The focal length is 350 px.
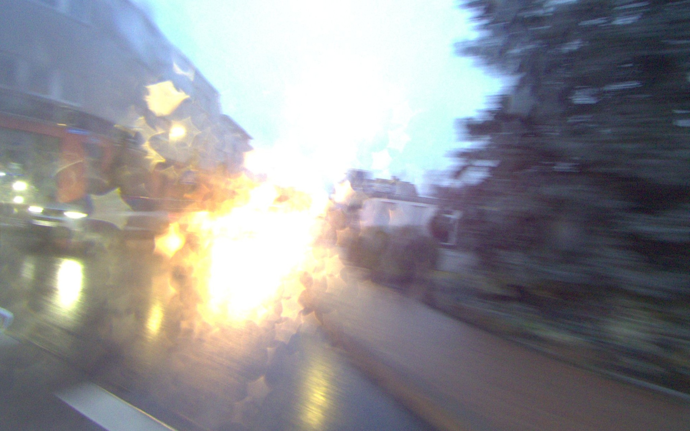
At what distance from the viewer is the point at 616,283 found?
548 cm

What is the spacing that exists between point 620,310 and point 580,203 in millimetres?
1744

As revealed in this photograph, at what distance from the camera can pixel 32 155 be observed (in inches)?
586

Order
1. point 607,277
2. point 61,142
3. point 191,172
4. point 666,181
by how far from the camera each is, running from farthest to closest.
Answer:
1. point 191,172
2. point 61,142
3. point 607,277
4. point 666,181

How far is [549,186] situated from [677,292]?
236 cm

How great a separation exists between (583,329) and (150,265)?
833 centimetres

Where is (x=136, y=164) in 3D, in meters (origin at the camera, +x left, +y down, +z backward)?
(12.17, -3.37, -20.48)

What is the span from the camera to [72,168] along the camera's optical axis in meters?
15.9

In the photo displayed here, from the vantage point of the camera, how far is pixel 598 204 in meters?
5.53

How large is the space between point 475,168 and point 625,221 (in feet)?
9.06

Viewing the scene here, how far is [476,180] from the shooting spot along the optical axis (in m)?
7.02

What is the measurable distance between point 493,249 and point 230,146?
35595 millimetres

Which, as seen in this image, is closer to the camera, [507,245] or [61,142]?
[507,245]

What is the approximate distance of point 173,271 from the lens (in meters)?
20.2

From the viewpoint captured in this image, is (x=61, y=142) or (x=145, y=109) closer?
(x=61, y=142)

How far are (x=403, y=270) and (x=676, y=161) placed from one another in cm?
542

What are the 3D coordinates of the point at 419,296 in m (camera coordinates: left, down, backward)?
(-1.48, 1.39, -7.22)

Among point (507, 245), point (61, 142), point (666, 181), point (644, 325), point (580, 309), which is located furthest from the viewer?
point (61, 142)

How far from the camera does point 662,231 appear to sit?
470 cm

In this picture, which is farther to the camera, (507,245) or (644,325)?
(507,245)

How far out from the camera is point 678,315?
5.19m

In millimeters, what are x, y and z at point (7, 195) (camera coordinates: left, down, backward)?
(13815, -1157, -14463)

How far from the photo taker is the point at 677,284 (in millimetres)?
4875
